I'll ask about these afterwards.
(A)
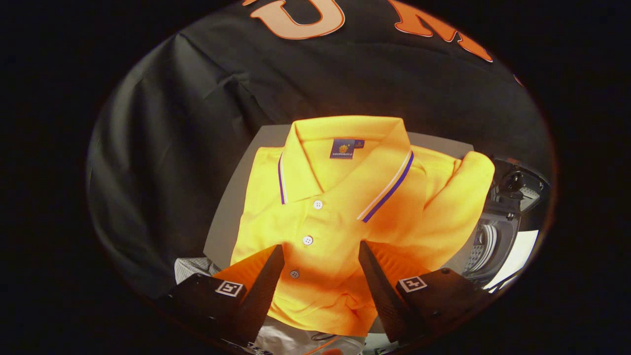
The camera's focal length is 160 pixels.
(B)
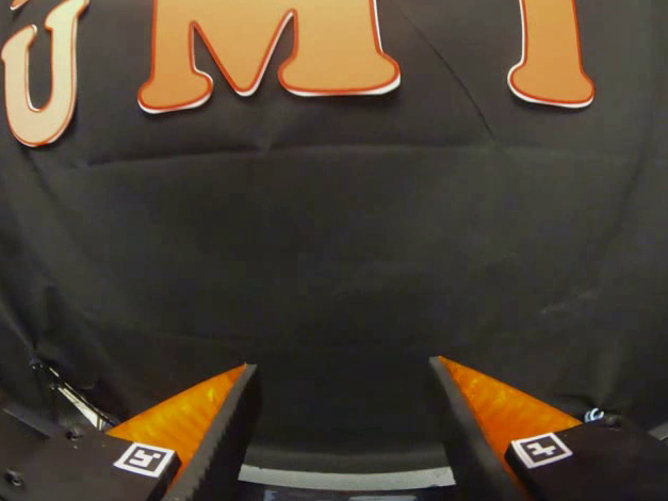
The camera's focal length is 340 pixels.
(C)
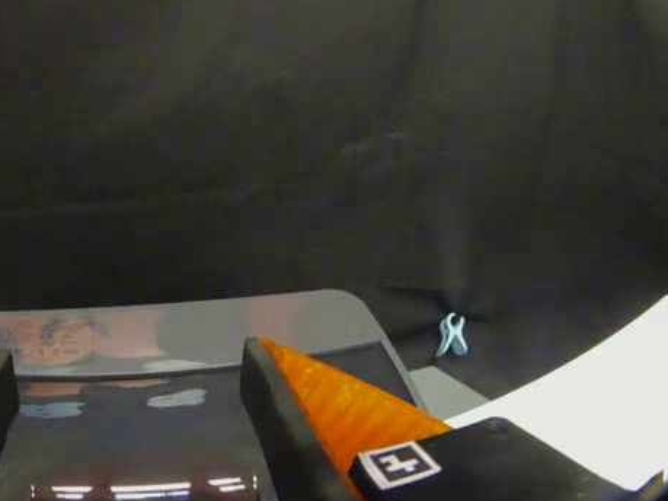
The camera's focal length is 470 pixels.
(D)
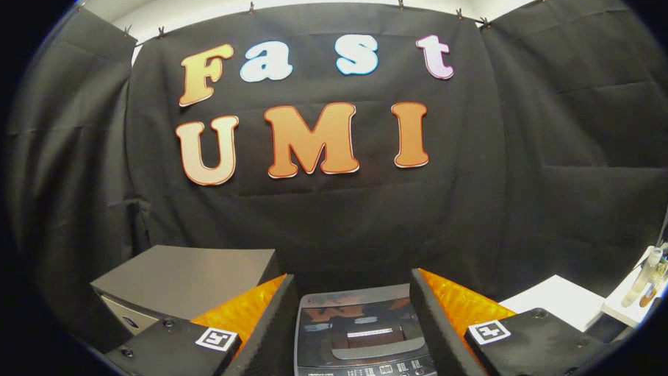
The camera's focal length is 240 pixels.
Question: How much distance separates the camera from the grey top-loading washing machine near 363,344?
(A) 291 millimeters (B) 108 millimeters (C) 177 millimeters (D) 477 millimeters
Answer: (D) 477 millimeters

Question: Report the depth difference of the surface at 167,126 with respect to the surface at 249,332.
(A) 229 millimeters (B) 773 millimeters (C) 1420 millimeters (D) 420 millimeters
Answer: (B) 773 millimeters

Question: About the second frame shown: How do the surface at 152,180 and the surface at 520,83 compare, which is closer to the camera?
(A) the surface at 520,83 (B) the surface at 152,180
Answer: (A) the surface at 520,83

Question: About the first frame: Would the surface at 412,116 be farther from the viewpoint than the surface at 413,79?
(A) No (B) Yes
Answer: (B) Yes

